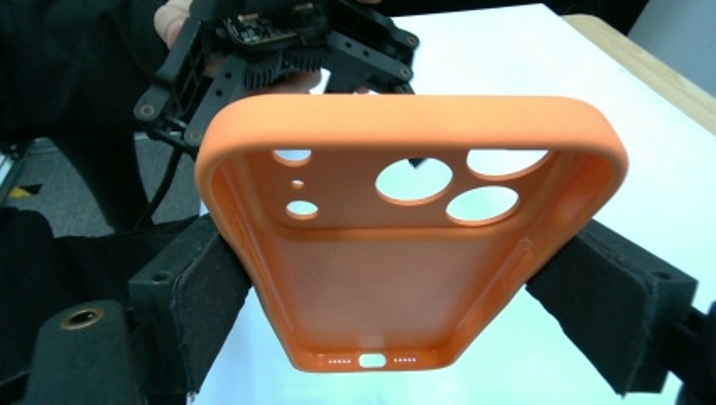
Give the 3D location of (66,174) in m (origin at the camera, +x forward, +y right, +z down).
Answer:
(1.217, -0.972, -0.091)

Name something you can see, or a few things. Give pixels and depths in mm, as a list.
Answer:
- case [395,270]: 96 mm

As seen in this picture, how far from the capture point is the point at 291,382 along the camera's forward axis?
220 mm

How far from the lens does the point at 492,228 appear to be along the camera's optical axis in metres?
0.083

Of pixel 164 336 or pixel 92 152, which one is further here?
pixel 92 152

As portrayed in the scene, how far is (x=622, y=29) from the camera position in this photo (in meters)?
1.370

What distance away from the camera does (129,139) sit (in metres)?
0.459

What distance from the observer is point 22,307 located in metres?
0.250

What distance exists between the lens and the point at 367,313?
12.8 cm

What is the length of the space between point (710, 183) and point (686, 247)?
3.57 inches

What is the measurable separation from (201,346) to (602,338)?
0.258 feet

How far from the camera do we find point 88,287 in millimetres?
306

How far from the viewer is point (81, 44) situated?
25.0 cm

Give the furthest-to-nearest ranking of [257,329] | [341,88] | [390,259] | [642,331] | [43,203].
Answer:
[43,203] > [257,329] > [341,88] > [390,259] > [642,331]

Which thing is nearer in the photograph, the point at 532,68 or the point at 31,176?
the point at 532,68

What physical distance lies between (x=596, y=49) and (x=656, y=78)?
0.080m

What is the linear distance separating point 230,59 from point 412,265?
0.431 feet

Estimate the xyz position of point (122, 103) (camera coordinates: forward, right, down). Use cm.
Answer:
(27.3, -17.6, -7.4)
